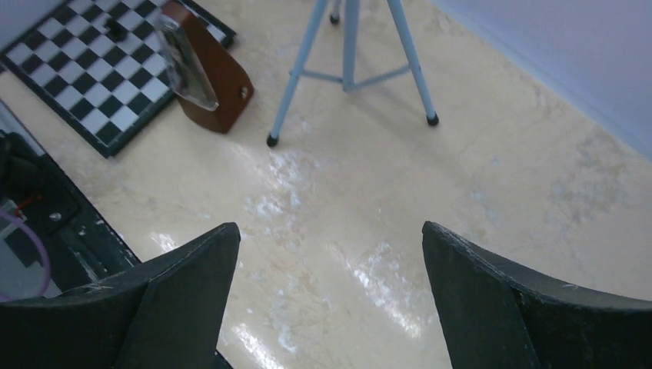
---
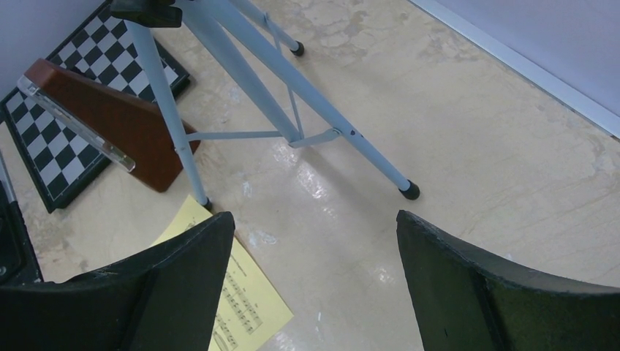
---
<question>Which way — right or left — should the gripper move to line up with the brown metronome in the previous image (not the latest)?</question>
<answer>left</answer>
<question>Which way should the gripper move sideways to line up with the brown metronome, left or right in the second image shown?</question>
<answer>left</answer>
